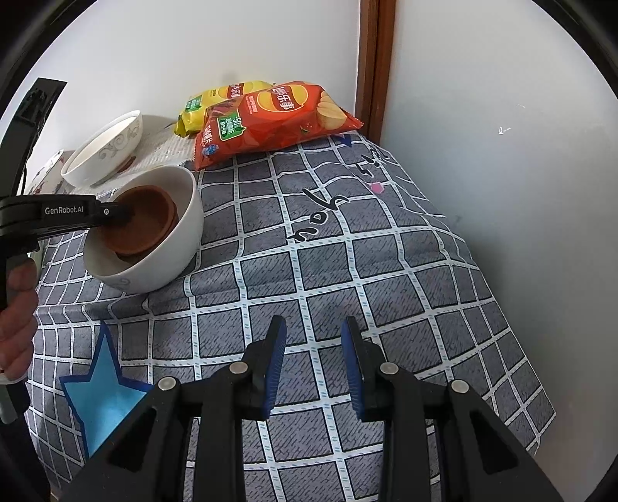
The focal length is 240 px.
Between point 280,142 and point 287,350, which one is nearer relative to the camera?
point 287,350

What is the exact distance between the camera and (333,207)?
0.664ft

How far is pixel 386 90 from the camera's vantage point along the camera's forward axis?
0.376m

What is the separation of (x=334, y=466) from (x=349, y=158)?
304mm

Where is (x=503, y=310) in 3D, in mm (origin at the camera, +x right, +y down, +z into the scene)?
(253, 62, 238)

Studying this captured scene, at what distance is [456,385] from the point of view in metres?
0.063

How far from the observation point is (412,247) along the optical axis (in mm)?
188

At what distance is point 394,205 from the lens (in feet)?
0.676

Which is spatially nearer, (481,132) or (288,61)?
(481,132)

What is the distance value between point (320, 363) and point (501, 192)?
0.277 metres

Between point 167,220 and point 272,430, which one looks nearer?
point 272,430

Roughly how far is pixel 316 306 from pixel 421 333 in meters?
0.078

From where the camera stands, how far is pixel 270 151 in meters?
0.270

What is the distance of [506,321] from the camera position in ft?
0.612

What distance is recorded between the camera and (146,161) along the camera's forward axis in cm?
29.4

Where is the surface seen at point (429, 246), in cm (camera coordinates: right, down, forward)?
(10.1, -1.5, 19.0)

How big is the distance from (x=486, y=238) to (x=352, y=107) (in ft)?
1.338

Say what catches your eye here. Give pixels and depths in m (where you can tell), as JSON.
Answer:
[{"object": "brown bowl", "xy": [147, 216], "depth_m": 0.173}, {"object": "red chip bag", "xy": [270, 116], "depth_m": 0.234}, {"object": "large patterned white bowl", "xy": [104, 151]}]
